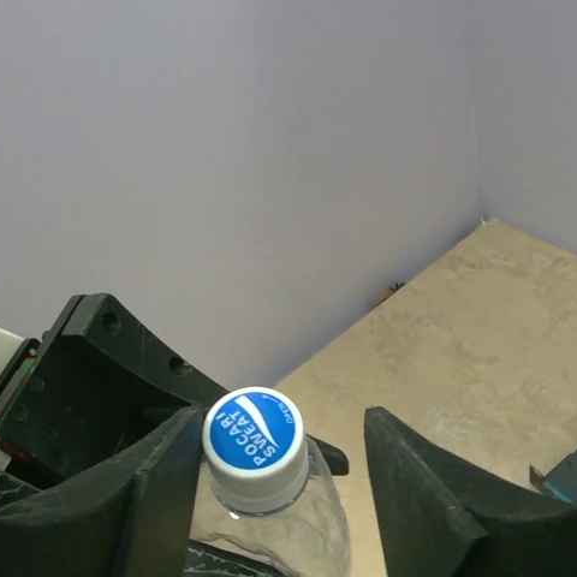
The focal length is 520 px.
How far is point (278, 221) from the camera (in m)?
0.695
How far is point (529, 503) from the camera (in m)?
0.072
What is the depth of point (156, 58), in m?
0.529
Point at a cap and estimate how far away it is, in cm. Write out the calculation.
Position in the image: (251, 433)
Opposite edges: (244, 388), (268, 512)
Apparent size = sqrt((268 - 244)**2 + (512 - 388)**2) = 126 px
Actual size ~ 3.7 cm
Depth = focal length * actual size / apparent size = 520 * 3.7 / 126 = 15.3 cm
